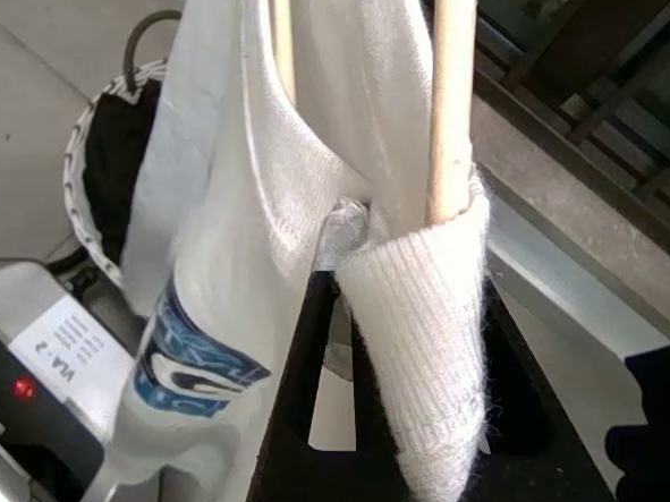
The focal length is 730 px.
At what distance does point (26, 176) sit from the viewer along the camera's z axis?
118.9 centimetres

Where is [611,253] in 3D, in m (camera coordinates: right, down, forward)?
(0.424, 0.004, 1.132)

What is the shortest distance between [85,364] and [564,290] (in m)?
0.79

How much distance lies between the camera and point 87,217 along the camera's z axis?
35.10 inches

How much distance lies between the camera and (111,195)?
899 millimetres

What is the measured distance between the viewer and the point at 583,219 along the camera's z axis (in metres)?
1.14

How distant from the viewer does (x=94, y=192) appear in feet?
2.97

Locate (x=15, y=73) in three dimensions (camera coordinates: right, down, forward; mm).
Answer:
(-547, -304, 1253)

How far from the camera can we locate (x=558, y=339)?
1282mm

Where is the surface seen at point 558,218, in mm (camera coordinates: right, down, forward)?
(343, -50, 1135)

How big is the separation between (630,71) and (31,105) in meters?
0.94

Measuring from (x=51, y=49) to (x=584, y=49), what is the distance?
88.8 centimetres

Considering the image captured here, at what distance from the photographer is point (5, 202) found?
1164mm

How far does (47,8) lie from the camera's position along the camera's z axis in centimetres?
131.4

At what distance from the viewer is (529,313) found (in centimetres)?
129.8
